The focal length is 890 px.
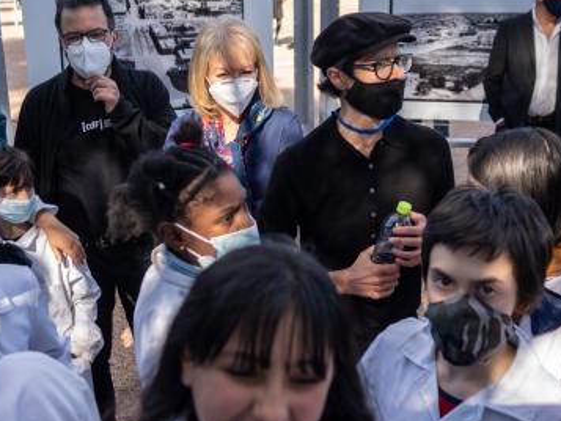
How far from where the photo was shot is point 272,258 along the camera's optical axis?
1408 millimetres

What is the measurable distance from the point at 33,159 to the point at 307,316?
2869mm

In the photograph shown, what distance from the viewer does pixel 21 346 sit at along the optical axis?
244 cm

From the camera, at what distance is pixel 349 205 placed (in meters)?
3.18

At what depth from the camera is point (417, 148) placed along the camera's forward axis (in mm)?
3240

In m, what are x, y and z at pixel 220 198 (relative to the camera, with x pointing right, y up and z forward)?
(-0.17, 0.03, 2.54)

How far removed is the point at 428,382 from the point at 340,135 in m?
1.41

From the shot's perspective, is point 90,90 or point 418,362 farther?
point 90,90

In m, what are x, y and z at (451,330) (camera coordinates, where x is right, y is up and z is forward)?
(0.36, -0.25, 1.87)

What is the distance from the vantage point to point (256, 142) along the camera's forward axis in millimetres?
3777

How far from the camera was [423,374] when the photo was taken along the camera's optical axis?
201 centimetres

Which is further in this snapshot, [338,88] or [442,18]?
[442,18]

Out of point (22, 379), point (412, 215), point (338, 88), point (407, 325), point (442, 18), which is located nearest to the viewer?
point (22, 379)

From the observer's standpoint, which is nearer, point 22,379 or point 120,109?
point 22,379

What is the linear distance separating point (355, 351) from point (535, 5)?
4831mm

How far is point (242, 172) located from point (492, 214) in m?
1.88

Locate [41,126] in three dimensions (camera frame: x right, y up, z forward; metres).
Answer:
(-1.04, 0.36, 3.91)

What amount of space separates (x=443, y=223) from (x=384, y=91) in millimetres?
1201

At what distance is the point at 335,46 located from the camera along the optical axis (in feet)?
10.7

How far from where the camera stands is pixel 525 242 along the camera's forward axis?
203 centimetres

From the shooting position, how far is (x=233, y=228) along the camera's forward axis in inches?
101

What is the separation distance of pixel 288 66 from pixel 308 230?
12202 mm

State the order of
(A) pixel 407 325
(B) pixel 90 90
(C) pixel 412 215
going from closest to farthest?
(A) pixel 407 325
(C) pixel 412 215
(B) pixel 90 90
